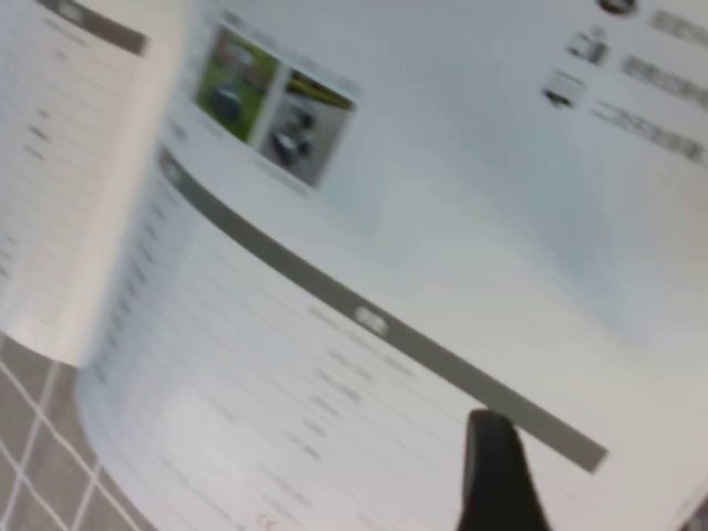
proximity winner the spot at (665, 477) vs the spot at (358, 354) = the spot at (665, 477)
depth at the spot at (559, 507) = 174 millimeters
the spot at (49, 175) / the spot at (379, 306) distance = 158 millimeters
